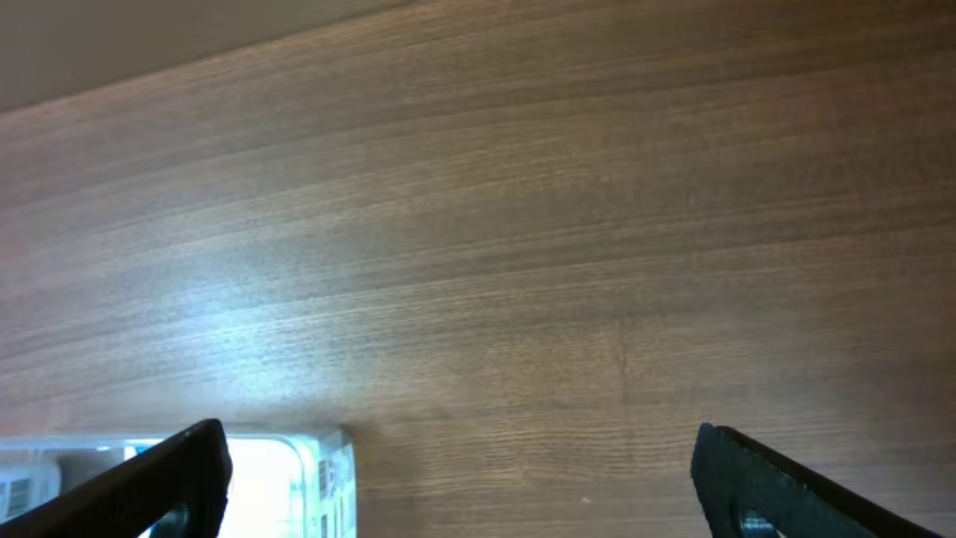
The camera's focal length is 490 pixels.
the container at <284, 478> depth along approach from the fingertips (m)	0.157
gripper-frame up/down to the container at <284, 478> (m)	down: 0.186
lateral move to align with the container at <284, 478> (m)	left: 0.125
